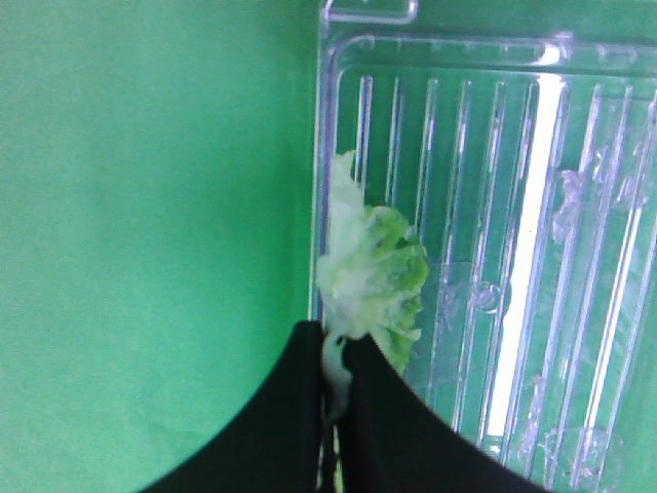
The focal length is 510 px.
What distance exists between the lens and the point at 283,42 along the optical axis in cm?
15.9

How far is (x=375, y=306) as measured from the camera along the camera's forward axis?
180 millimetres

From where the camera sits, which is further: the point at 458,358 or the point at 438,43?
the point at 458,358

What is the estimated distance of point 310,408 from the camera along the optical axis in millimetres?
81

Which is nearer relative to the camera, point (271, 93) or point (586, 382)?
point (271, 93)

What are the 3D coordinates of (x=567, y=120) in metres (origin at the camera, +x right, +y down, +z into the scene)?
(0.081, -0.035, 0.171)

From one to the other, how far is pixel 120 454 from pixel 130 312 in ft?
0.193

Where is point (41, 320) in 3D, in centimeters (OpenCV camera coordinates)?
(-9.9, 3.4, 17.8)

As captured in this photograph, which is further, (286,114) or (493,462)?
(286,114)

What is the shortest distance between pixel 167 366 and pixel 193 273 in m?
0.037

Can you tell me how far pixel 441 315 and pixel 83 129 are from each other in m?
0.138

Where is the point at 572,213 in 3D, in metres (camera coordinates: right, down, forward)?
(0.087, -0.004, 0.180)

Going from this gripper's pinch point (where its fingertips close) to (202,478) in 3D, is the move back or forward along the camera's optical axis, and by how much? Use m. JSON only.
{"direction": "back", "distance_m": 0.059}

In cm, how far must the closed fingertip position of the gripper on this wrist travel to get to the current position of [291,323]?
6.6

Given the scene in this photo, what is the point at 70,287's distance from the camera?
0.175 m

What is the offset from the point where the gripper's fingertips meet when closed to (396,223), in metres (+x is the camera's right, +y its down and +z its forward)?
(0.024, -0.032, 0.054)

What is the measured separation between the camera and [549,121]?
6.73 inches

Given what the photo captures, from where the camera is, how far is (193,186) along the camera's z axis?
0.555 ft

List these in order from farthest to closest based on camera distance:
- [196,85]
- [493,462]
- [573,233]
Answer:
[573,233], [196,85], [493,462]

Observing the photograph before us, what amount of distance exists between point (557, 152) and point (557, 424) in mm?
110

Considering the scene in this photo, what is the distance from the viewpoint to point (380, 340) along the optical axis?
0.605 ft

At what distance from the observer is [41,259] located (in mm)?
172

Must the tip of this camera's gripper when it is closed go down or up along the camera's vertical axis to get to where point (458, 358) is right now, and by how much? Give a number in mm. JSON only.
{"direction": "down", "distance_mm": 20}

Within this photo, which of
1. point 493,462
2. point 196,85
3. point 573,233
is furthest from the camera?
point 573,233

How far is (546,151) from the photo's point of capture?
6.84 inches

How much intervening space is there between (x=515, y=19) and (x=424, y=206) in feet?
0.216

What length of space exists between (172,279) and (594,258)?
0.497 feet
